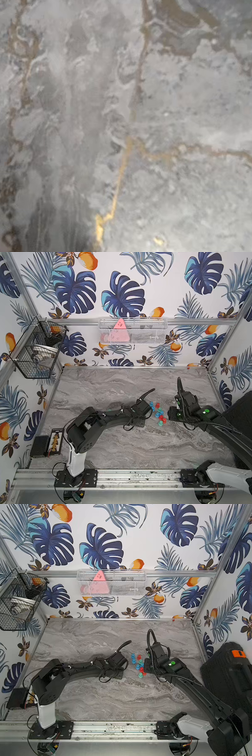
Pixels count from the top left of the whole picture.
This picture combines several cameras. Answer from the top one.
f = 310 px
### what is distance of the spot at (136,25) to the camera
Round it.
Estimated at 0.11 meters.

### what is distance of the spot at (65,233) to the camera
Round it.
Estimated at 0.10 meters.

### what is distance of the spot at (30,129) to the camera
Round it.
Estimated at 0.09 meters.

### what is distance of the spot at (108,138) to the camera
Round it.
Estimated at 0.10 meters.

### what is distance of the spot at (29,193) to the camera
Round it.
Estimated at 0.10 meters.

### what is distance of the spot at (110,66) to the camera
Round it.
Estimated at 0.10 meters.

